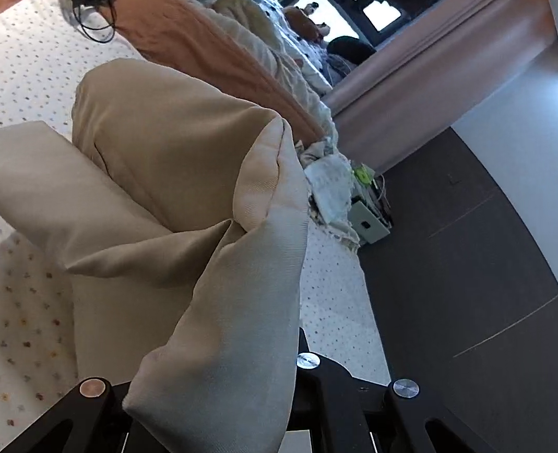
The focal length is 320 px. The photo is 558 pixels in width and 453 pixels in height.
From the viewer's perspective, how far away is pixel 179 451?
0.169 feet

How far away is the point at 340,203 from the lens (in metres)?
1.128

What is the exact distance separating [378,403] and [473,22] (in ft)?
6.919

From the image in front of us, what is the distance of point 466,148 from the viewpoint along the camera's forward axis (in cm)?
186.5

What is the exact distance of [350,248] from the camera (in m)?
1.093

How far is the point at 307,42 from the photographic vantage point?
2.057 metres

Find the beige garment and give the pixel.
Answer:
[161,185]

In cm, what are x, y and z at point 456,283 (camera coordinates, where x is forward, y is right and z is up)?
(157.4, 99.7, -32.3)

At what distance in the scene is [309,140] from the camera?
1117 mm

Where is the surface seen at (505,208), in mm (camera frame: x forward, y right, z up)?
(1531, 1327, 86)

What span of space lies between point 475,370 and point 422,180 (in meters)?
1.269

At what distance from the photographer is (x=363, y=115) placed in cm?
179.8

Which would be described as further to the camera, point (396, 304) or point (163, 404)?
point (396, 304)

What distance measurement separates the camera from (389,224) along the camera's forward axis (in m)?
1.955

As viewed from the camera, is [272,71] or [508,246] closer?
[272,71]

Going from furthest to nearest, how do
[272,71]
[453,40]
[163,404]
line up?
[453,40] → [272,71] → [163,404]

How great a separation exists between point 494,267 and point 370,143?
1.094 m

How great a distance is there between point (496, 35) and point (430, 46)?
0.555 metres
